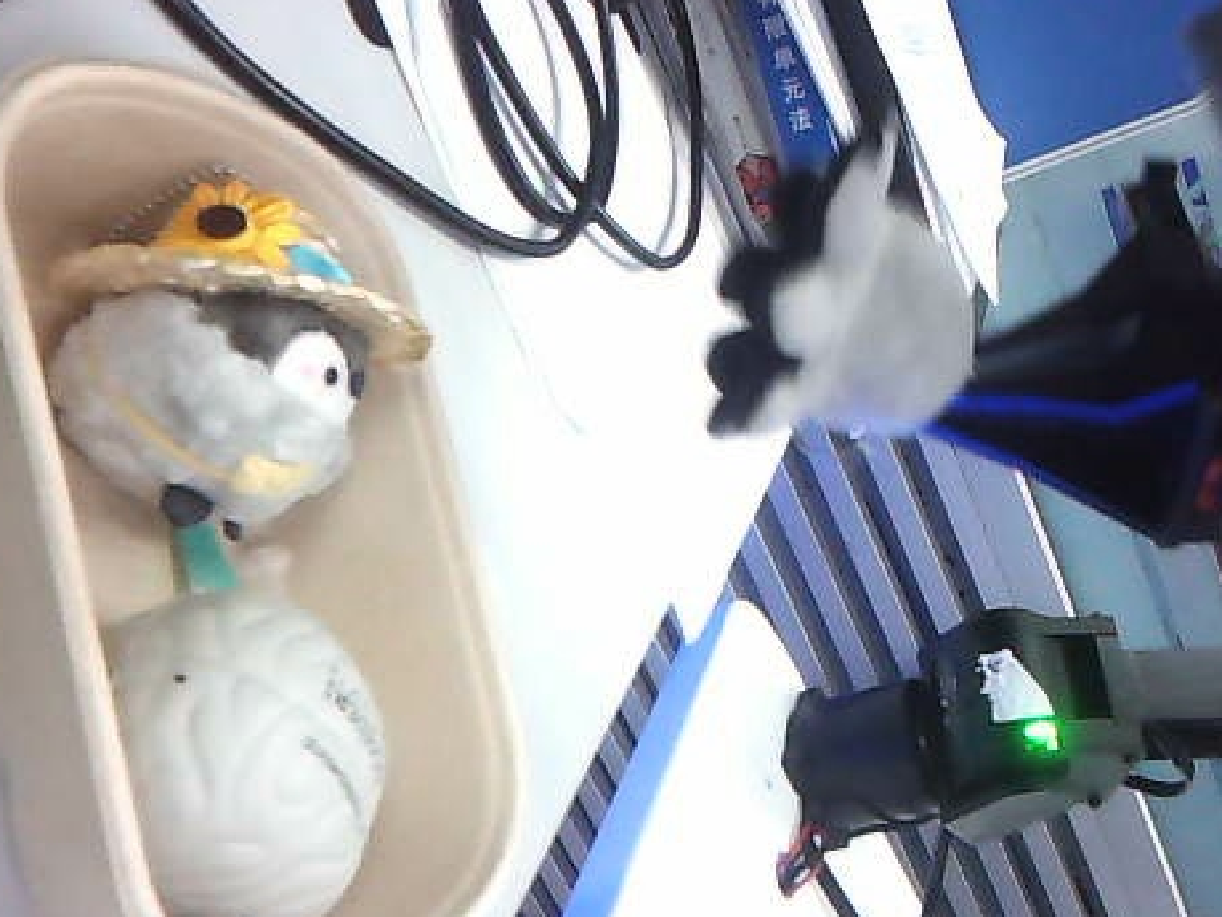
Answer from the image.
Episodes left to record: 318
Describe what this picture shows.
A gripper holds a fuzzy black and white plush toy near a white table, where a beige container holds a plush toy in a straw hat and a white brain-shaped ball.
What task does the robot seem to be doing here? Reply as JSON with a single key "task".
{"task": "moving soft toys into or out of a container"}
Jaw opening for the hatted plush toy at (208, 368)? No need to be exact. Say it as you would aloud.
seven centimetres
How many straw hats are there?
There is one straw hat.
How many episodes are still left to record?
318 episodes
